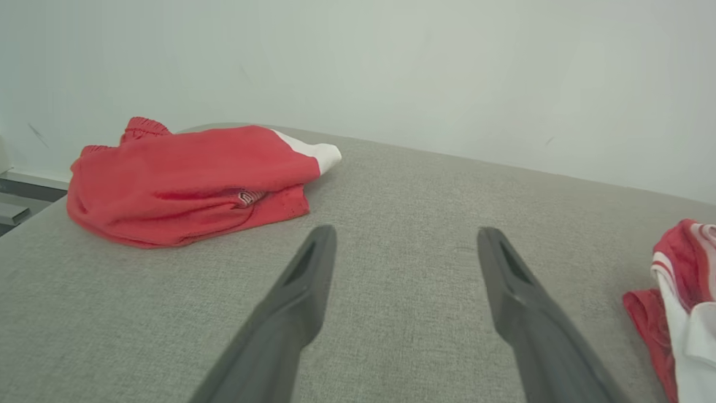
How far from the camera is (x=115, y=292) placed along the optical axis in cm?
24.7

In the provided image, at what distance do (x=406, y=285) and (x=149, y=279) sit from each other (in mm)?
176

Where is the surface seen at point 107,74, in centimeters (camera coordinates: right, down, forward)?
(-46.9, -23.8, 70.3)

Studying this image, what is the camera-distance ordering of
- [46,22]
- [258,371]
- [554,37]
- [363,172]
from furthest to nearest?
1. [46,22]
2. [554,37]
3. [363,172]
4. [258,371]

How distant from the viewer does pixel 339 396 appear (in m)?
0.196

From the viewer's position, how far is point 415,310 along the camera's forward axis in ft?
0.785

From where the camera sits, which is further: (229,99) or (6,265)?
(229,99)

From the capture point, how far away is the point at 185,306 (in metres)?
0.238

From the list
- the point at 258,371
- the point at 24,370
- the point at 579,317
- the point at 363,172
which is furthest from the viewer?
the point at 363,172

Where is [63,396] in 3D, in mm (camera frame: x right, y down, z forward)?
(-152, 101, 192)

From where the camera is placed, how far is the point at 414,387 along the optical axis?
200 millimetres

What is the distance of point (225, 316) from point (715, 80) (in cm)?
82.5

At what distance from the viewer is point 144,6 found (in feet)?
2.085

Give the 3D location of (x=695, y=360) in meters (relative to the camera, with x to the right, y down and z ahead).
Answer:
(0.197, 0.093, 0.186)

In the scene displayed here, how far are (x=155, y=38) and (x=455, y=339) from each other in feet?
2.337

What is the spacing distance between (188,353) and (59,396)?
0.207ft

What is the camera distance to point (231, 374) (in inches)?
2.60

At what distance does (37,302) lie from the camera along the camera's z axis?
0.238m

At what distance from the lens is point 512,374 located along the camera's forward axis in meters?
0.205

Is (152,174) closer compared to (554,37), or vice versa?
(152,174)

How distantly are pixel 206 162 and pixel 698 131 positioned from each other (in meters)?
0.814

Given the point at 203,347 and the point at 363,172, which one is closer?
the point at 203,347

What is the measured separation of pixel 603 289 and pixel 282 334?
0.928 feet
